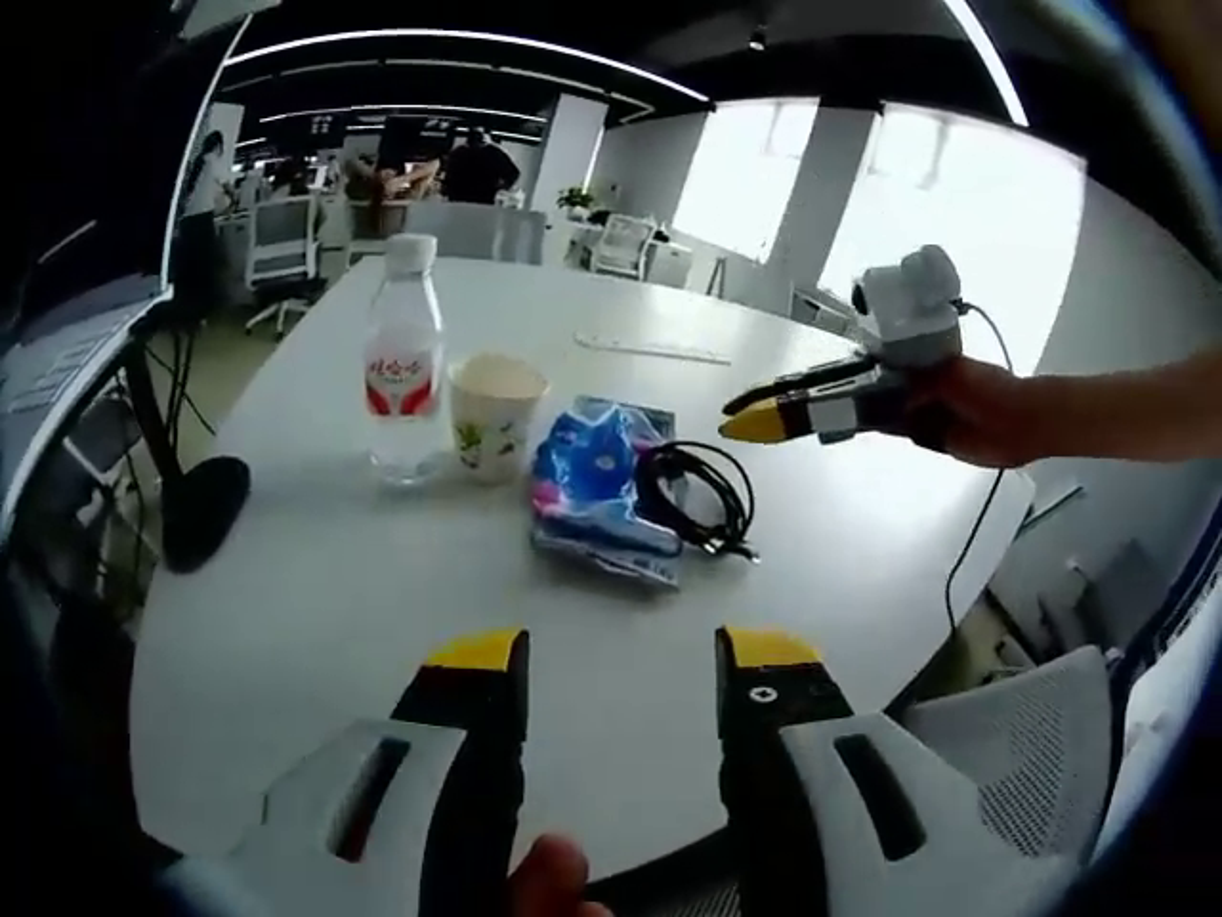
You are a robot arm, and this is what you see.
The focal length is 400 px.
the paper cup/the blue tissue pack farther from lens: blue tissue pack
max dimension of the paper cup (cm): 9.3
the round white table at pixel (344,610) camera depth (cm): 17.6
